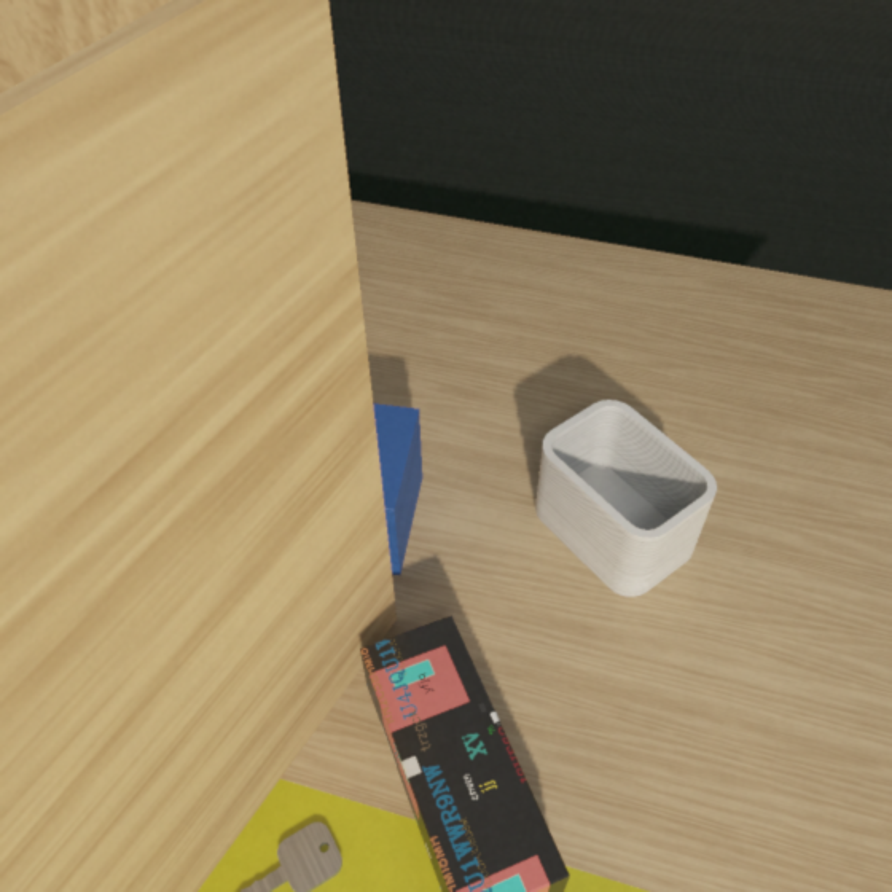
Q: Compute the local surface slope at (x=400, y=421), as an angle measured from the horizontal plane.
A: 0 degrees.
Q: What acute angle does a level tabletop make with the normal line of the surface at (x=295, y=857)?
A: 90 degrees.
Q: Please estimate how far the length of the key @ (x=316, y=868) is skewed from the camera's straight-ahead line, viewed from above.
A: 60 degrees.
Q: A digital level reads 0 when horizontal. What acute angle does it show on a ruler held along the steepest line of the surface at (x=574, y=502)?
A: 90 degrees.
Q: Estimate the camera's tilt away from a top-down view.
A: 40 degrees.
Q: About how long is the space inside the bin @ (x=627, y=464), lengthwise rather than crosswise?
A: 2.7 inches.
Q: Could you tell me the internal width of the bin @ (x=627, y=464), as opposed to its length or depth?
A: 1.8 inches.
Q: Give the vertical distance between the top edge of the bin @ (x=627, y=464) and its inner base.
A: 1.9 inches.
